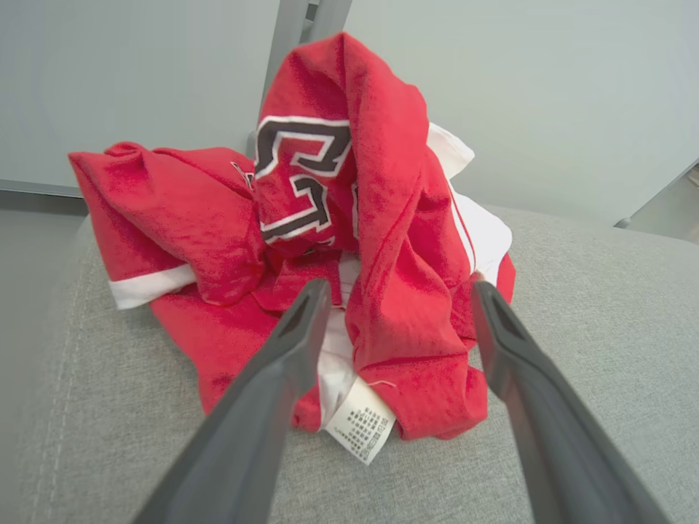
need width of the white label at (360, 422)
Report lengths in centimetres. 2.5 cm.
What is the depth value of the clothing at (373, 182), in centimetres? 12.0 cm.
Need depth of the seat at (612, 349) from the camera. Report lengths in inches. 12.5 in.
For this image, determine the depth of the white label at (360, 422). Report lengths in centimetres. 15.6 cm.
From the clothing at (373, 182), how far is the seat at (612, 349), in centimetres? 30.7 cm.
